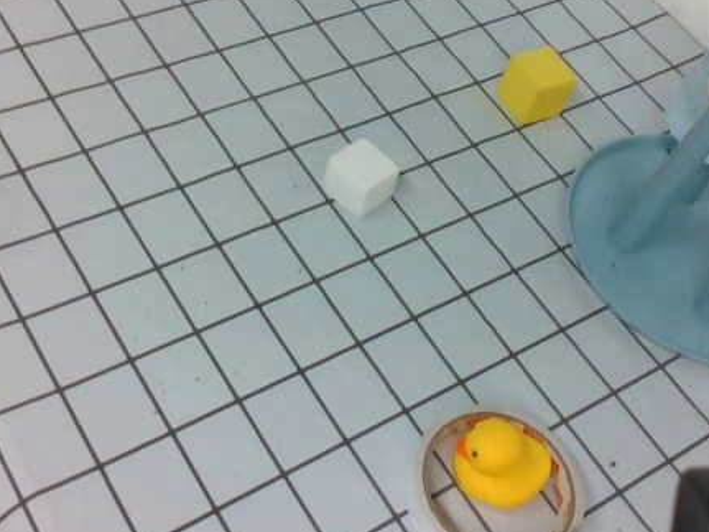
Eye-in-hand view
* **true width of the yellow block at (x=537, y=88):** 4.6 cm
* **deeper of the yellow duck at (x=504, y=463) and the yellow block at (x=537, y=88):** the yellow block
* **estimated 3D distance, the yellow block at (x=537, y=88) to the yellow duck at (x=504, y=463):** 27.7 cm
